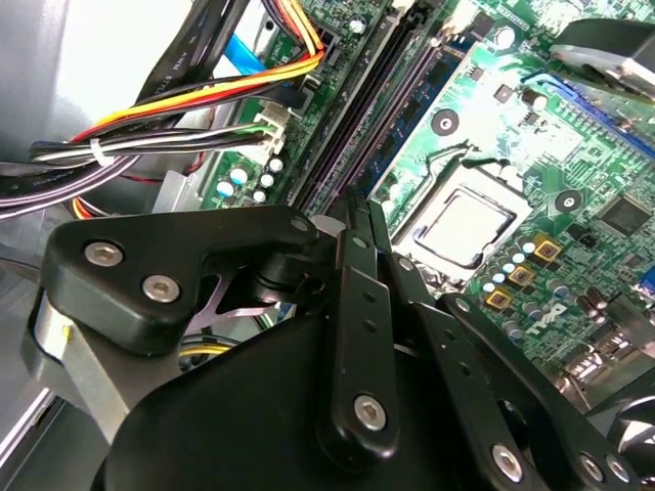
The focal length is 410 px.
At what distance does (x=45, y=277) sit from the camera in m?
0.07

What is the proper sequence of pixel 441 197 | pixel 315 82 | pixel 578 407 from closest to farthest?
pixel 315 82 → pixel 441 197 → pixel 578 407

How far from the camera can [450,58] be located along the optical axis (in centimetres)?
16.4

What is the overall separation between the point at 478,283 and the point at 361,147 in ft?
0.33

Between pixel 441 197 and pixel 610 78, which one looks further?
pixel 441 197

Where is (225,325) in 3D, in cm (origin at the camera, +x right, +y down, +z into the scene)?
(-6.3, 5.2, 25.5)

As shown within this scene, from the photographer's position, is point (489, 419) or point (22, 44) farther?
point (22, 44)

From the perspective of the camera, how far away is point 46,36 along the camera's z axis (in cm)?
18.0

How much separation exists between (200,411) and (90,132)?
0.364 feet

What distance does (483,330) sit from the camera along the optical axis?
112 mm

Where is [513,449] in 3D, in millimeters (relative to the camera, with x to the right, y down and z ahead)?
(32, 35, 68)

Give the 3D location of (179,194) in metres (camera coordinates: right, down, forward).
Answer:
(-0.075, -0.025, 0.207)

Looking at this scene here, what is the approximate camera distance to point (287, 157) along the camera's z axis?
0.18 m

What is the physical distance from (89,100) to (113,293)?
0.17 meters

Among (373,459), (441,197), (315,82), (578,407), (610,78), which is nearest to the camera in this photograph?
(373,459)

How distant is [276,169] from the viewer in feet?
0.59

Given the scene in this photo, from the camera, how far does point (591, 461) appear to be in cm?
7.9

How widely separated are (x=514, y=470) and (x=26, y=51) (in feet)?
0.79

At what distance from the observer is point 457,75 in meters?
0.17

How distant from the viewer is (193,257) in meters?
0.08

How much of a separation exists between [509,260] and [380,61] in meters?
0.12

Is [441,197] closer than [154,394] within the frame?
No

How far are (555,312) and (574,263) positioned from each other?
35mm
